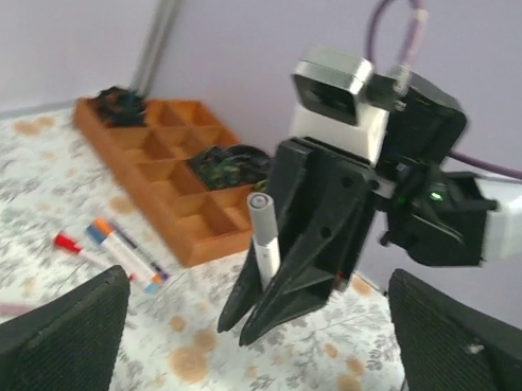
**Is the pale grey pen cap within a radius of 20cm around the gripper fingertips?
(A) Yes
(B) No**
A

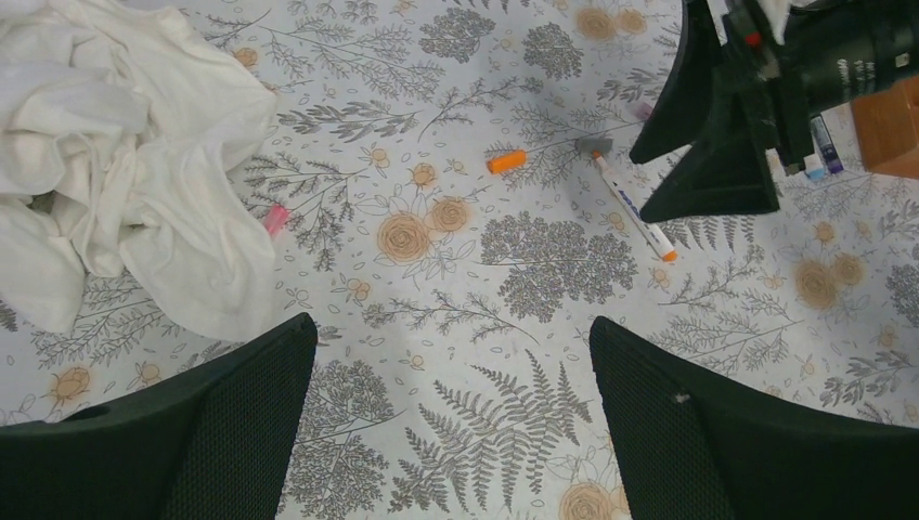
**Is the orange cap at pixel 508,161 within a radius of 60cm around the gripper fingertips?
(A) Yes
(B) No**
A

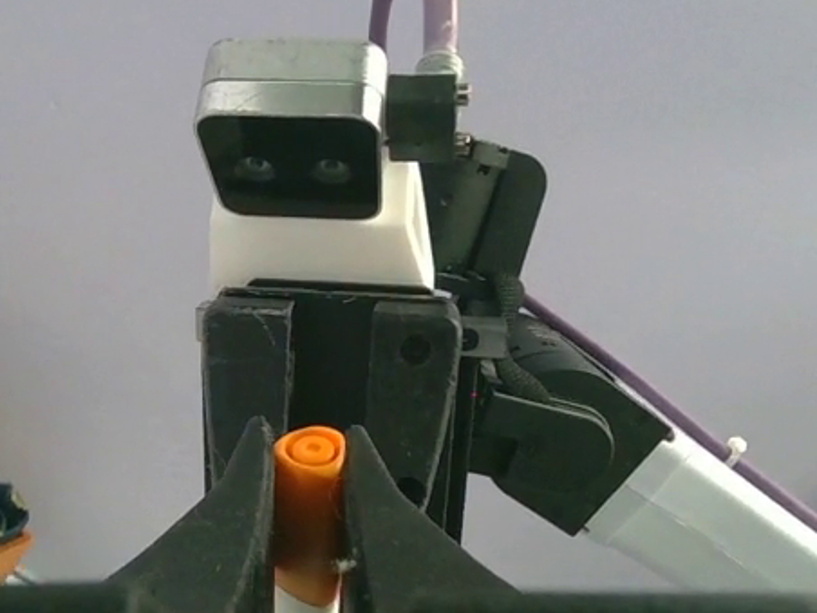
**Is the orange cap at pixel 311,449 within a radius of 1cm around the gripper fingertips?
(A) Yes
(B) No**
B

